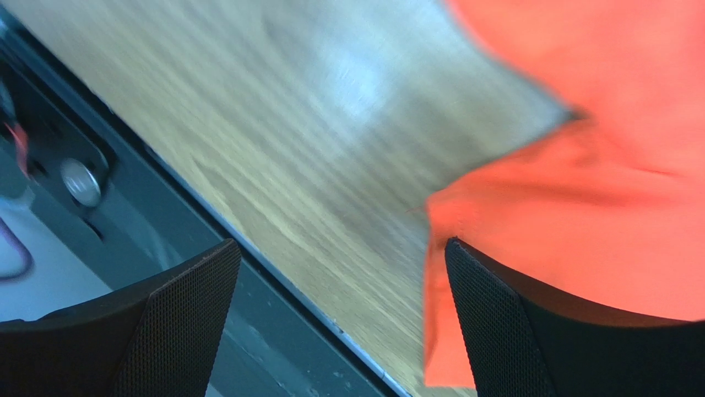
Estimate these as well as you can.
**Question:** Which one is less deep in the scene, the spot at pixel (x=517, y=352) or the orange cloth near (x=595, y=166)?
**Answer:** spot at pixel (x=517, y=352)

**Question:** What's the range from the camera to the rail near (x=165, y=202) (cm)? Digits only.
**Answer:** 24.0

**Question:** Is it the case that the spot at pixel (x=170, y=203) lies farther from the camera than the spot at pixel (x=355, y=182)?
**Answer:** Yes.

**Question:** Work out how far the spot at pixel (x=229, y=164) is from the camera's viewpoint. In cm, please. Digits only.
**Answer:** 21.1

